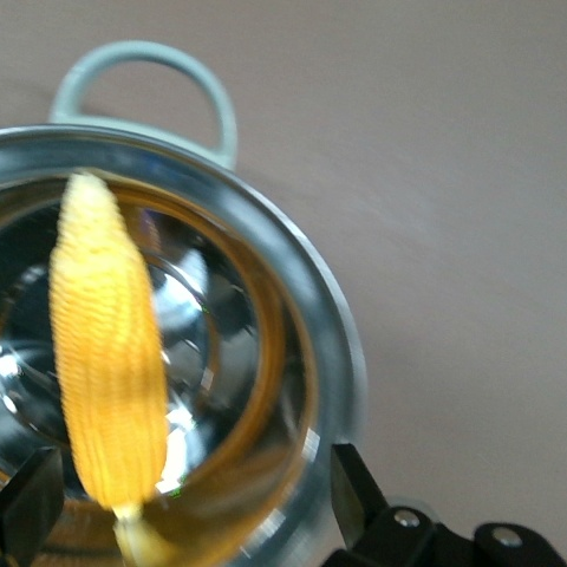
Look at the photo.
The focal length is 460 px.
Width-wise, the corn at (x=105, y=336) comes in at 47 mm.
From the viewpoint of this photo, the corn at (x=105, y=336) is 199 mm away.
